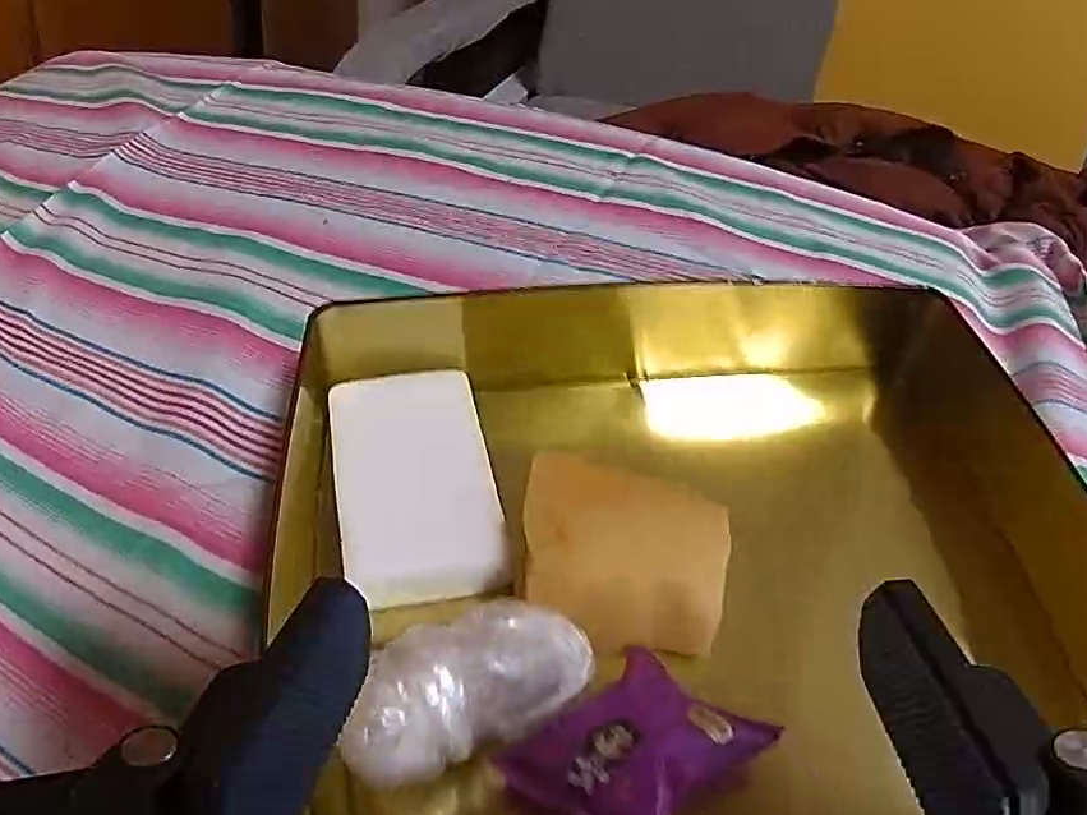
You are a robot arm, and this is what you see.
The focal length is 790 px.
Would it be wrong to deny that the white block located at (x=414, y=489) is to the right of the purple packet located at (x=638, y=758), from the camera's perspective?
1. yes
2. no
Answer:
2. no
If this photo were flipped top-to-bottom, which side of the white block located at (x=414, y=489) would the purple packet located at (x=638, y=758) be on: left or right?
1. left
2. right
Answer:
2. right
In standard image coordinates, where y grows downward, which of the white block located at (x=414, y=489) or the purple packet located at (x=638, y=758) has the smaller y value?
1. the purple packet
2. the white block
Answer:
2. the white block
